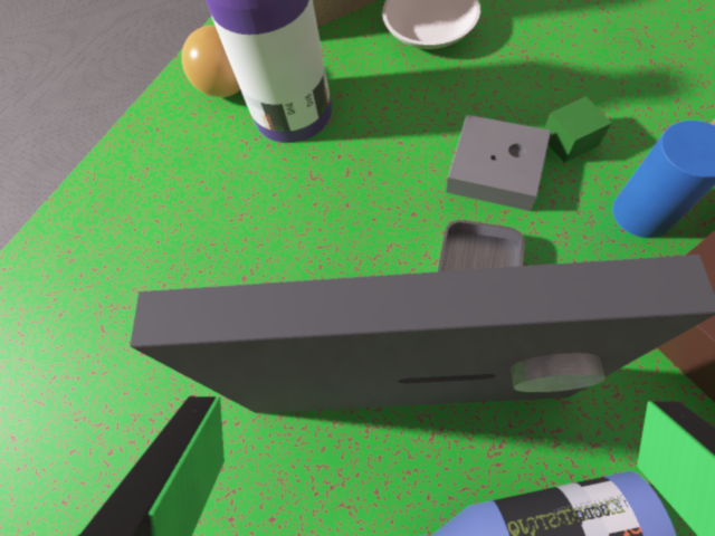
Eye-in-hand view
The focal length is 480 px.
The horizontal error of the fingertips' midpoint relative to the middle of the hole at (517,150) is 9 in.
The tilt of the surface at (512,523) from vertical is 56°.
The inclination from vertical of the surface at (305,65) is 0°.
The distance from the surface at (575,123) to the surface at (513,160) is 2 in.
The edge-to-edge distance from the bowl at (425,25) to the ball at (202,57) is 5 in.
